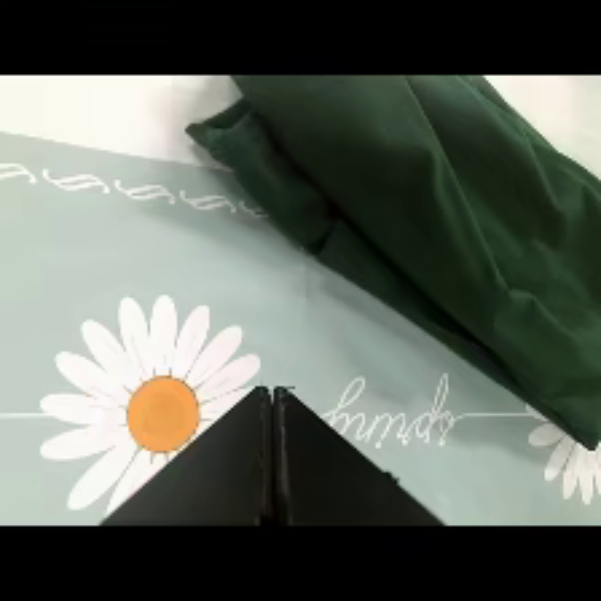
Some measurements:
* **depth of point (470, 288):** 0.385 m
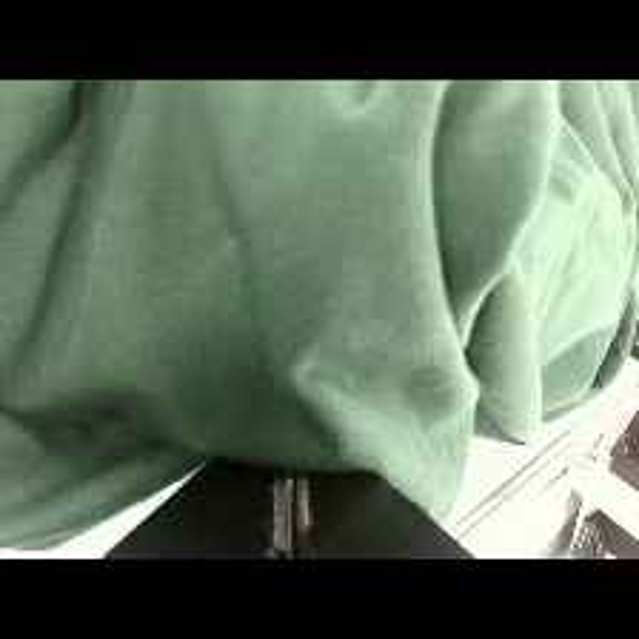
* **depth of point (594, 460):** 0.564 m
